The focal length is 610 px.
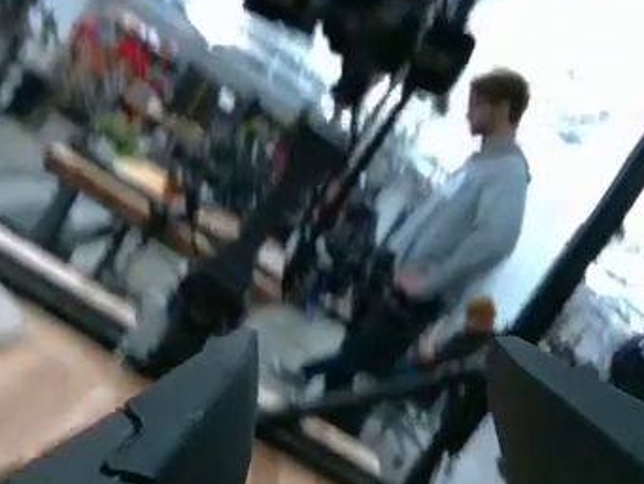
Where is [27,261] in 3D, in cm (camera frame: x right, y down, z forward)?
(-39.1, 2.7, 81.5)

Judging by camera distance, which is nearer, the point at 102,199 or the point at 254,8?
the point at 254,8

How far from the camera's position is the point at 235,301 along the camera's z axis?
2.472 feet

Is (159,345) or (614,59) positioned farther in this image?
(614,59)

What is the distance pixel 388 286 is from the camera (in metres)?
2.03

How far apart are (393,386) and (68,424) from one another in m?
0.40

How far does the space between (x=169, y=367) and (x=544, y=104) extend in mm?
3551

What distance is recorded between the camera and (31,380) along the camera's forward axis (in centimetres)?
59.0

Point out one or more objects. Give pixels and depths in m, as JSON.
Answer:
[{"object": "person", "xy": [465, 237], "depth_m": 2.084}]

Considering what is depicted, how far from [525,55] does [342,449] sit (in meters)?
3.43

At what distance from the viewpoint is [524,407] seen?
9.0 centimetres

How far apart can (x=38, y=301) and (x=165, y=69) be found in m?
4.37

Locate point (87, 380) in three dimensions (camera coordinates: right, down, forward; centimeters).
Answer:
(-25.1, 14.9, 65.5)

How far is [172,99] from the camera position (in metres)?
4.81

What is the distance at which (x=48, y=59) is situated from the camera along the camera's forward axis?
15.760ft

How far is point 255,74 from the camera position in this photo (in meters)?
4.75

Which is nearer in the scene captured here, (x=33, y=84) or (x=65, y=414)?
(x=65, y=414)

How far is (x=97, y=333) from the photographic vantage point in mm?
755
